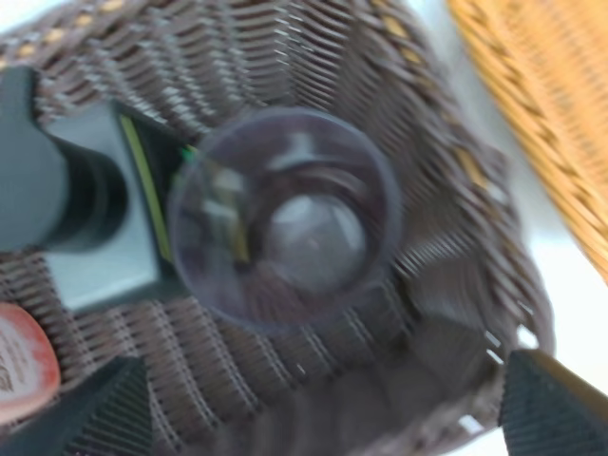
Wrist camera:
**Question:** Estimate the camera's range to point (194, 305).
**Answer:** 10.8 in

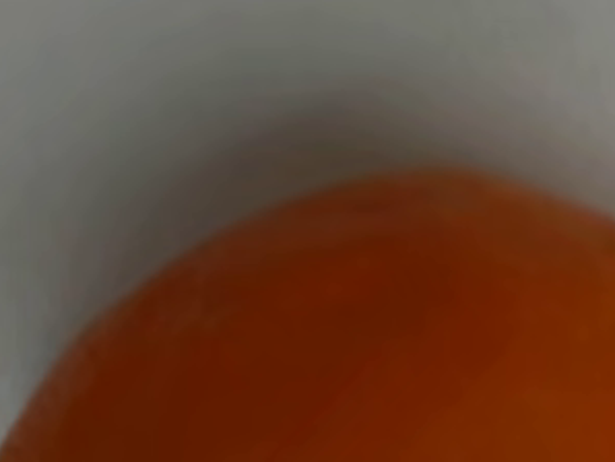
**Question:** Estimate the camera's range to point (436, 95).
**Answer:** 4.5 in

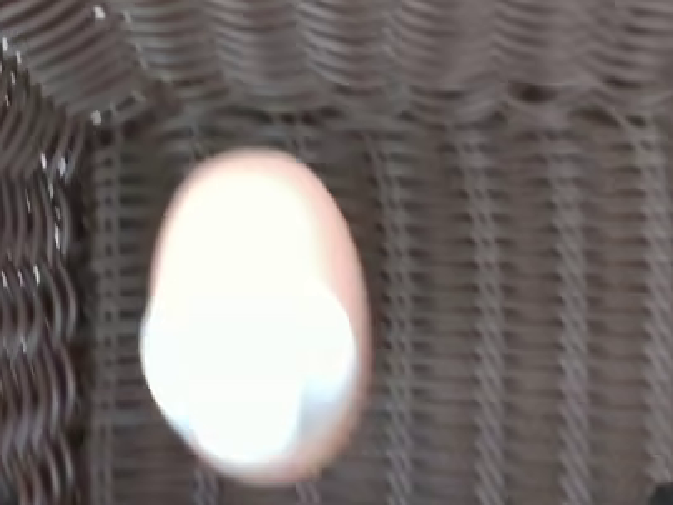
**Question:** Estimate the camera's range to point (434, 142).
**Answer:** 9.6 in

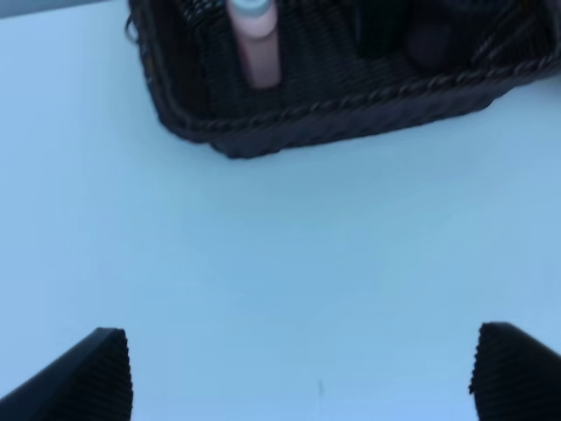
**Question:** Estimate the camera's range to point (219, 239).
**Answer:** 17.0 in

